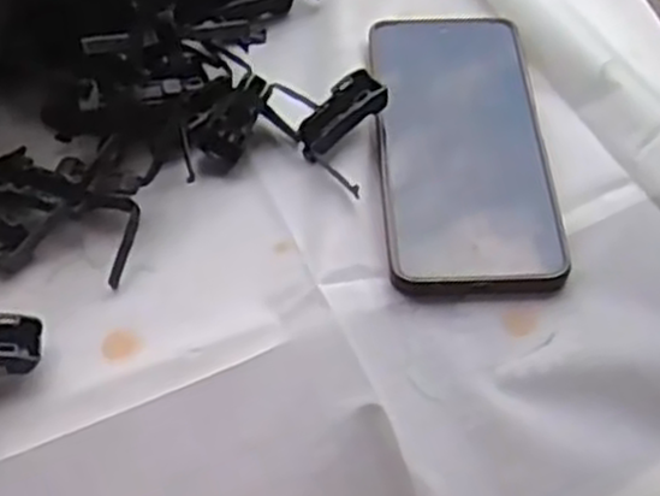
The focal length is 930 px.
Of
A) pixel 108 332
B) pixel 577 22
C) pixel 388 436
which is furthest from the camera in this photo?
pixel 577 22

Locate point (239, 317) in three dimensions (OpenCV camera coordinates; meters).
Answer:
(-0.038, 0.029, 0.390)

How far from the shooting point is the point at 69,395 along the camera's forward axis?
1.217 feet

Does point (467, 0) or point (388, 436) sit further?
point (467, 0)

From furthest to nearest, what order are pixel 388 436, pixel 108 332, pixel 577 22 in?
pixel 577 22
pixel 108 332
pixel 388 436

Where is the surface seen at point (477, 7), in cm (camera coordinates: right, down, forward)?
(8.0, -13.0, 50.2)

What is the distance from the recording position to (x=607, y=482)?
1.161 feet

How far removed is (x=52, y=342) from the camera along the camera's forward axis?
0.39m

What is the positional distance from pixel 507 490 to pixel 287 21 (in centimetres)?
27.8

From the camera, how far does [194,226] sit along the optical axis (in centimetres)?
42.2

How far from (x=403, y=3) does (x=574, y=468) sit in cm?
27.0

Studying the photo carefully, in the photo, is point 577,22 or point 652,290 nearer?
point 652,290

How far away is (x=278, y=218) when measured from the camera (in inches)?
16.51

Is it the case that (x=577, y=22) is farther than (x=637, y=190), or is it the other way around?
(x=577, y=22)

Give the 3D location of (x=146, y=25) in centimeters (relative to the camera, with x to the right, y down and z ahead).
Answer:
(-8.2, -9.9, 41.7)

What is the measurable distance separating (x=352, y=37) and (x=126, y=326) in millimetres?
198

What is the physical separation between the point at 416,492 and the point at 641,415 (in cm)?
9.7

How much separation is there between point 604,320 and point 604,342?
0.034 feet

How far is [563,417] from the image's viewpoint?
1.191 ft

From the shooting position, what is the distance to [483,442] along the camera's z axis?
35.6 cm

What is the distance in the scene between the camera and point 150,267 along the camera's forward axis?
16.10 inches

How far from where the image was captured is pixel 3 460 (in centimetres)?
35.3

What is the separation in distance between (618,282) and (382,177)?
114 mm
